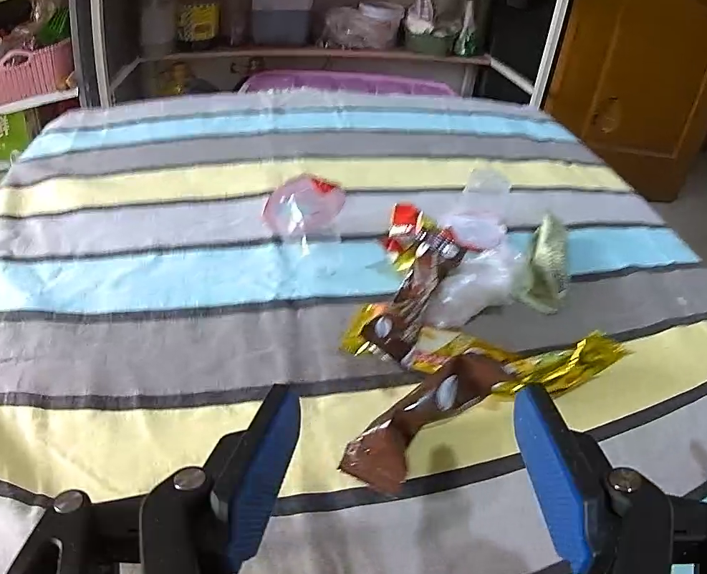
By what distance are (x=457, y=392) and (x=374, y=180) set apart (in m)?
0.197

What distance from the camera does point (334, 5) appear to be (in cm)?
108.0

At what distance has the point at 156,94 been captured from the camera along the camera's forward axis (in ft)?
3.593

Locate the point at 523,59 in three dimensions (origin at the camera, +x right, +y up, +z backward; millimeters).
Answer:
(451, 629, -1027)

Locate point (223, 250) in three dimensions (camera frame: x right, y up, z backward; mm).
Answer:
(-77, 21, -251)

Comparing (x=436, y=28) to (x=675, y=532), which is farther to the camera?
(x=436, y=28)

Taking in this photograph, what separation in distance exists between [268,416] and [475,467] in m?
0.101

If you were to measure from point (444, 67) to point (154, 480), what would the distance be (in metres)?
1.322

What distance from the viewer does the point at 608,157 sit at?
1.222m

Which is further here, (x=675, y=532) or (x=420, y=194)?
(x=420, y=194)

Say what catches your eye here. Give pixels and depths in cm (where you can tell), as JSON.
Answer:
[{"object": "clear plastic bag", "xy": [476, 286]}, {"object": "striped tablecloth", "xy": [125, 286], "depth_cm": 22.2}, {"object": "green packet", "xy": [547, 264], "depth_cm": 24.5}, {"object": "brown wrapper", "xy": [411, 422], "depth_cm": 16.1}, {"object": "gold wrapper", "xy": [554, 366], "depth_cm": 18.1}]

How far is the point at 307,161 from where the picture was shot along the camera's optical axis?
334mm

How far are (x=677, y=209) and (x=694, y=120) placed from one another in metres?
0.404

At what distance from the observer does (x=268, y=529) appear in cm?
14.1

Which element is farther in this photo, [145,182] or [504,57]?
[504,57]

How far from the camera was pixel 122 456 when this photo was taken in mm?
155

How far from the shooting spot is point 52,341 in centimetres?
18.9

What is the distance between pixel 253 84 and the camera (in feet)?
3.181
